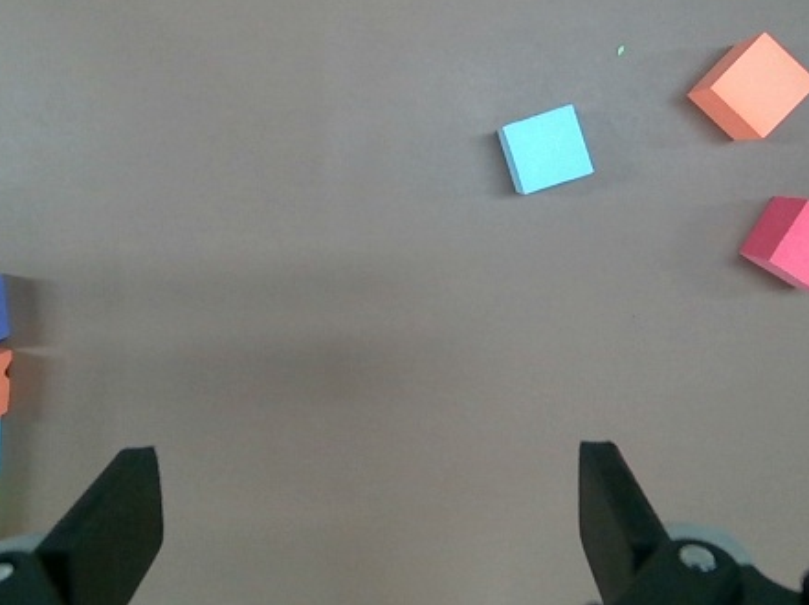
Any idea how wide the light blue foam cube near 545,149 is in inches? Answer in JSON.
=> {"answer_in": 2.4}
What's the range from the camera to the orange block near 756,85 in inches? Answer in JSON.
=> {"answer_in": 22.3}
